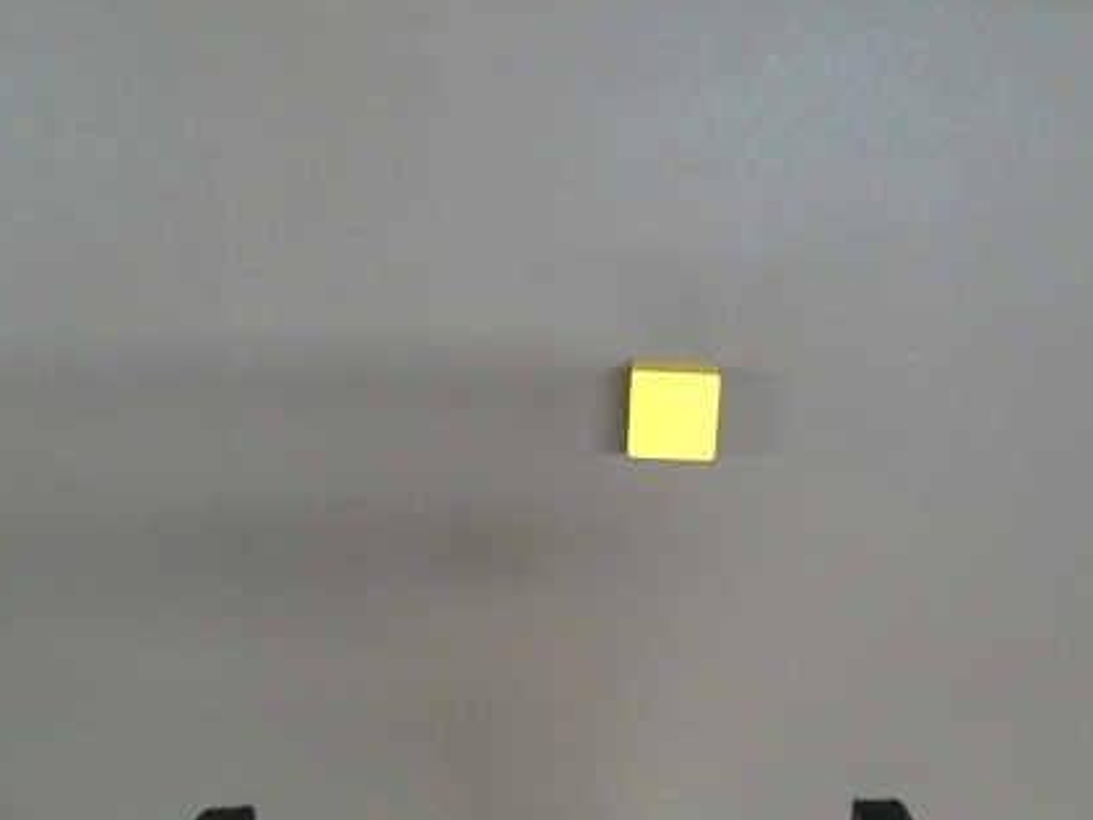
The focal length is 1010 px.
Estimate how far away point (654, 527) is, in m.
0.625
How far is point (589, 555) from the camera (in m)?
0.631
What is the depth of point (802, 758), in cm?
66.0
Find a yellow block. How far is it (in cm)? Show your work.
Position in the image: (672, 396)
Opposite edges: (671, 460), (676, 364)
Span in pixels = √((676 - 671)² + (460 - 364)²) = 96 px
Real span ≈ 5.4 cm
Depth = focal length × real span / span in pixels = 1010 × 5.4 / 96 = 56.8 cm
